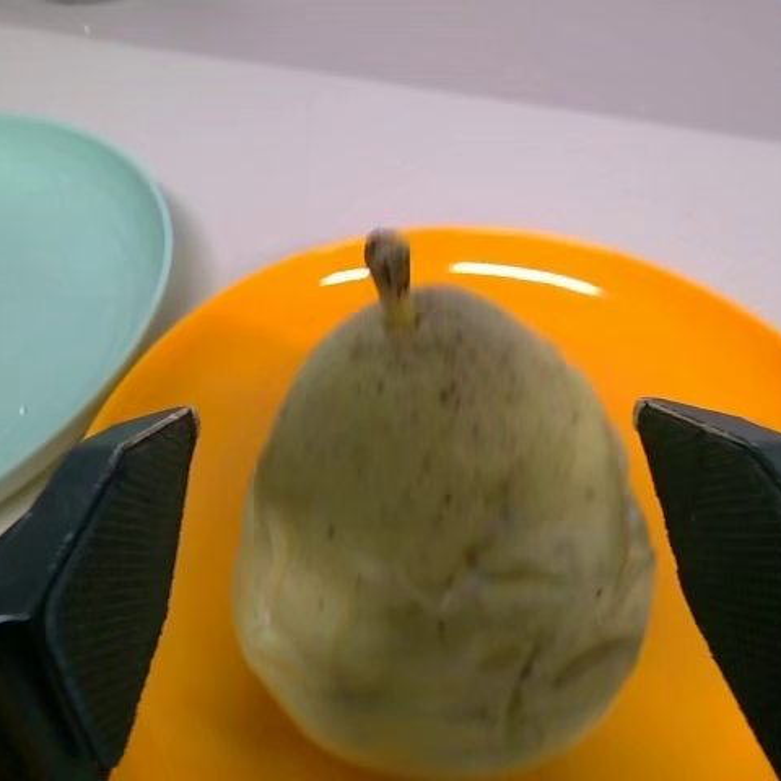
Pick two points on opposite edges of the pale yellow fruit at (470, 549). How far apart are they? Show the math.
Actual size ≈ 6.8 cm
Endpoints: (267, 439), (643, 644)
Size in pixels = √((643 - 267)² + (644 - 439)²) = 428 px
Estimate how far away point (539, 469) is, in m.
0.089
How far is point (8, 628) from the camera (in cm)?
5.6
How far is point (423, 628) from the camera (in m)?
0.085
